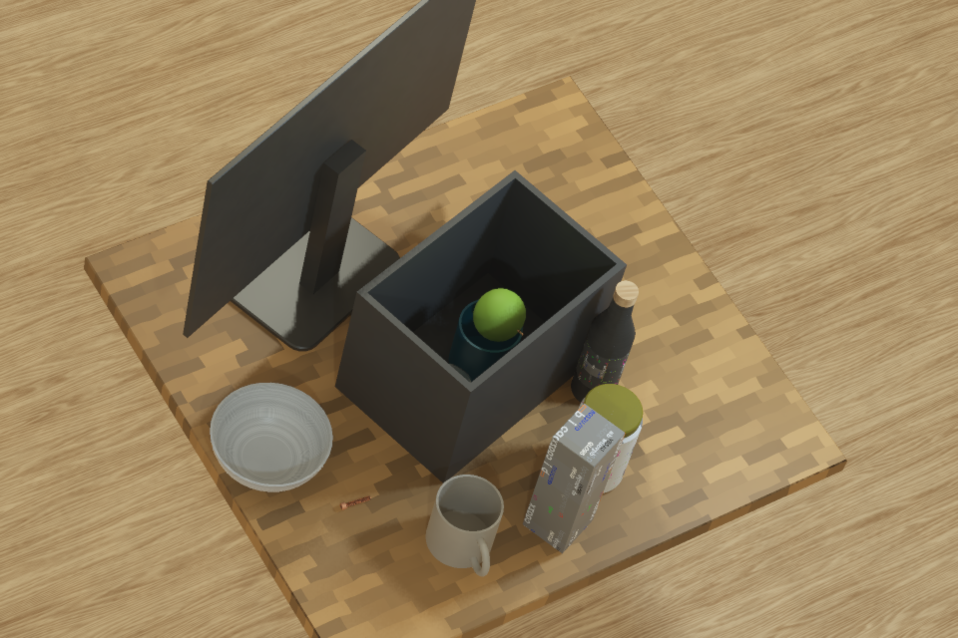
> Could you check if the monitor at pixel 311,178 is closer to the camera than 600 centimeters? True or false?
True.
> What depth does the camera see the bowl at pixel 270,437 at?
About 420 centimeters.
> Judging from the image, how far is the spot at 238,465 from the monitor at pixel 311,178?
About 38 centimeters.
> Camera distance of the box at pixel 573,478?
About 405 centimeters.
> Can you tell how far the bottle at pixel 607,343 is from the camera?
About 420 centimeters.
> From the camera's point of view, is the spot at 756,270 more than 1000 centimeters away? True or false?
False.
